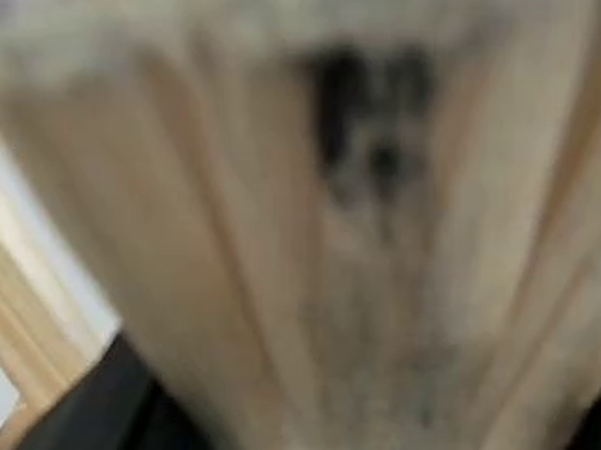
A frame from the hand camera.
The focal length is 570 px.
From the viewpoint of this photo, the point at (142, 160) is 52 mm away.
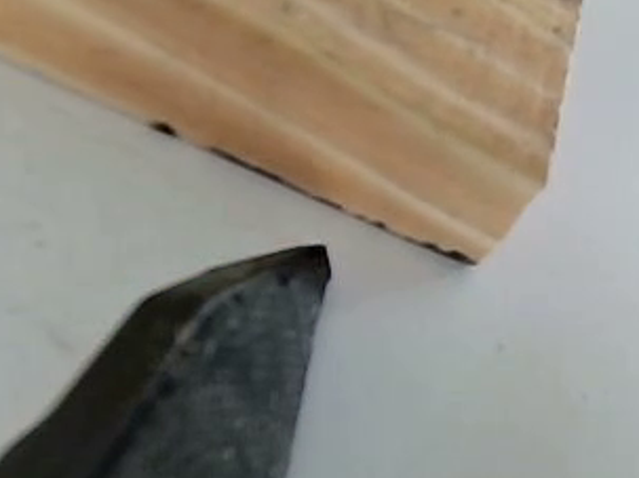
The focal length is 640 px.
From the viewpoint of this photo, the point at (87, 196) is 98 mm away.
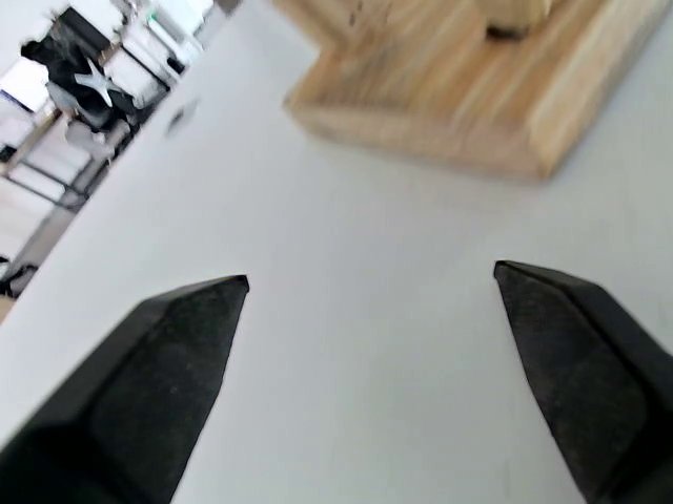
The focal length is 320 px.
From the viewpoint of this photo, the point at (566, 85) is 103 mm away.
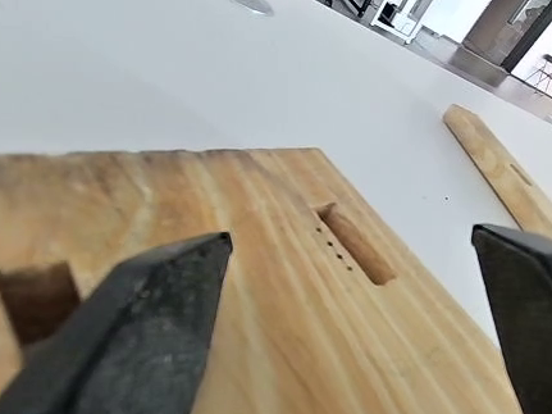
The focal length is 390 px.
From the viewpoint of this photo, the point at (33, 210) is 106 mm away.
